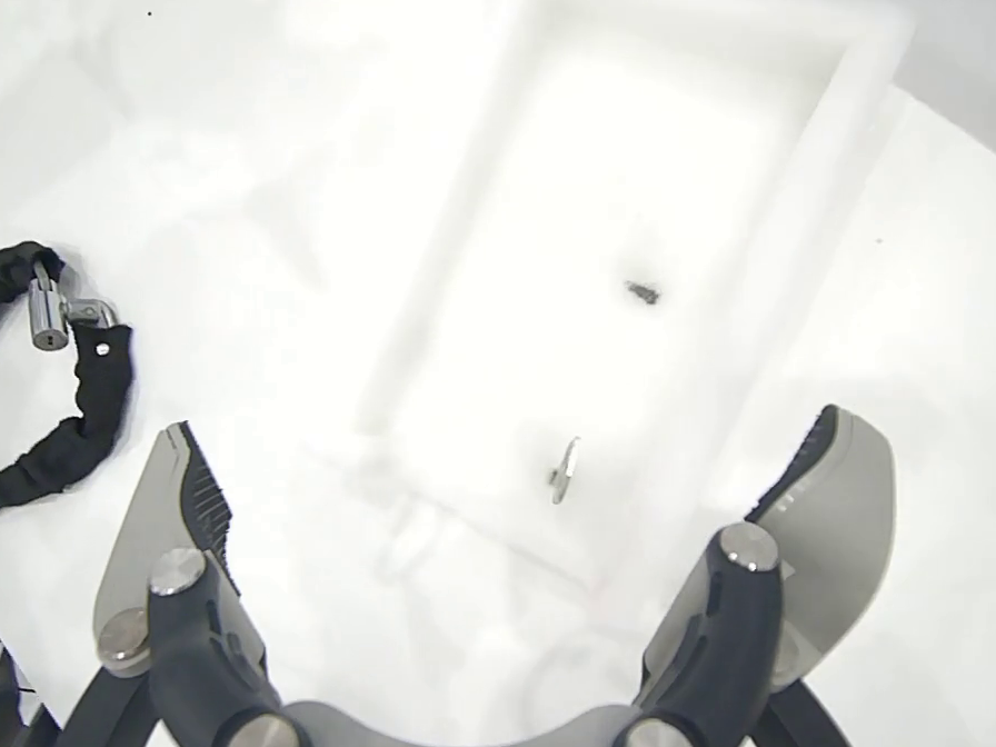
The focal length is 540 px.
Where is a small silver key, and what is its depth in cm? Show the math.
Pixel: (567, 469)
Edges: (551, 502), (574, 437)
Size in pixels = √((574 - 551)² + (502 - 437)²) = 69 px
Physical size ≈ 3.2 cm
Depth = focal length × physical size / size in pixels = 540 × 3.2 / 69 = 25.0 cm
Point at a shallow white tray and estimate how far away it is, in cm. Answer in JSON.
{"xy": [857, 65], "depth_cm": 18.3}
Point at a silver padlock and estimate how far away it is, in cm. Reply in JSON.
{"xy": [49, 319], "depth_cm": 30.5}
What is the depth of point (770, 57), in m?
0.20
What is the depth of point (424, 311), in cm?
26.5
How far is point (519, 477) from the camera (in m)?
0.25
